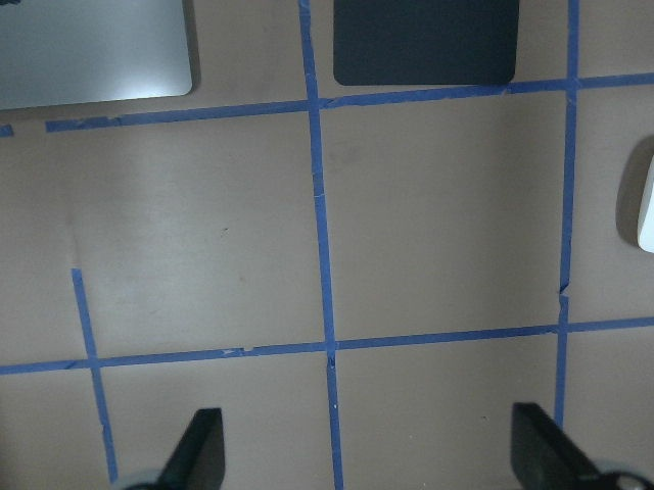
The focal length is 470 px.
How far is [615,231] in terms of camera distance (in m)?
0.467

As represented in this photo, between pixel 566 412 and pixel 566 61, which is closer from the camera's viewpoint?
pixel 566 61

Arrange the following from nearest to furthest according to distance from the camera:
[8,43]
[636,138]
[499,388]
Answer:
[8,43] → [636,138] → [499,388]

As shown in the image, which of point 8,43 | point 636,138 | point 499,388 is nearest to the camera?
point 8,43

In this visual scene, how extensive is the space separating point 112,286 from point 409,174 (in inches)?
12.37

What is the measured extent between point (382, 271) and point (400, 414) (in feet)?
0.533

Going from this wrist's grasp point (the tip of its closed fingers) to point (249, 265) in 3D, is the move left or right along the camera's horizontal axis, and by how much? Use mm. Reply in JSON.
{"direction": "left", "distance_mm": 94}

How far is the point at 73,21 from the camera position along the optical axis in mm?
415

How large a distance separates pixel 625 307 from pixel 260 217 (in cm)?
38.4

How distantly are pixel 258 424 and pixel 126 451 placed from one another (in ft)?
0.488

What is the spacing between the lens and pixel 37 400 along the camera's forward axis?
49.9cm

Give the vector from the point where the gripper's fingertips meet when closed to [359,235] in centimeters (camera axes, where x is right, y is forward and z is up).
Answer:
(1.5, 30.5, 6.6)

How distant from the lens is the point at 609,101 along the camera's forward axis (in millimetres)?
440

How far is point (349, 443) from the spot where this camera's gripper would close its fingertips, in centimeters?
38.9

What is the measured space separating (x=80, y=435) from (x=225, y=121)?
372mm

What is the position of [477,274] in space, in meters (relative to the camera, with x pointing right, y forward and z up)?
(0.145, 0.475, -0.033)

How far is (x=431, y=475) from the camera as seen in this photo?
0.524 meters

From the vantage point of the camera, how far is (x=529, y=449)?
132 mm

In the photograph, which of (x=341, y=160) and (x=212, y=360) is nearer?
(x=341, y=160)

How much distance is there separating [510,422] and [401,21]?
42.3 cm

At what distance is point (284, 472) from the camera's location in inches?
20.51

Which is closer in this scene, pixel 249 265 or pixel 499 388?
pixel 249 265

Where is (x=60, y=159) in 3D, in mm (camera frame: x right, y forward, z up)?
(-258, 446, 78)

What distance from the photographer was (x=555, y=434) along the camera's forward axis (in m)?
0.124

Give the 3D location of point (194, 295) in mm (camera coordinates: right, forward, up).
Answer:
(-140, 476, -54)

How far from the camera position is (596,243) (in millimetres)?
469

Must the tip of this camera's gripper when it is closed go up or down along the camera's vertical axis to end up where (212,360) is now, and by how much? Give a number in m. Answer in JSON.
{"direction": "down", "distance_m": 0.064}
